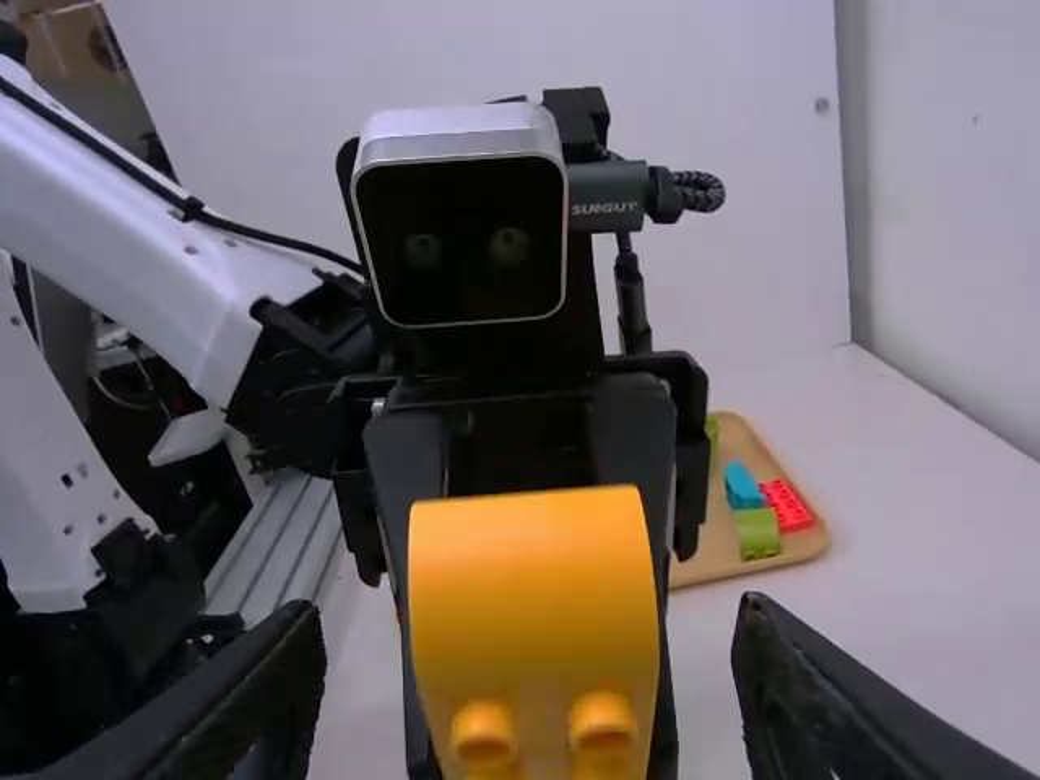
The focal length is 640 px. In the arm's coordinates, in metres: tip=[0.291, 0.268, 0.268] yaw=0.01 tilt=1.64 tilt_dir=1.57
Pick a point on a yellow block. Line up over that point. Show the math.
Yellow block: pixel (532, 597)
Spot straight below the gripper: (526, 631)
Error right in the image ≈ 0.004 m
Error up in the image ≈ -0.010 m, ignoring height (the point only appears above the landing spot because of the viewpoint)
Image right, in the arm's axes = (cos(yaw), sin(yaw)) = (cos(0.01), sin(0.01)) = (1.000, 0.010)
Image up, in the arm's axes = (-sin(yaw), cos(yaw)) = (-0.010, 1.000)
Move = error right · image right + error up · image up = 0.004 · (1.000, 0.010) + (-0.010) · (-0.010, 1.000) = (0.004, -0.010) m
New position = tip + move = (0.291, 0.268) + (0.004, -0.010) = (0.295, 0.258) m
Distance to move = √(0.004² + (-0.010)²) = 0.011 m
Already lined up (within 0.02 m)? 0.011 < 0.02, so yes
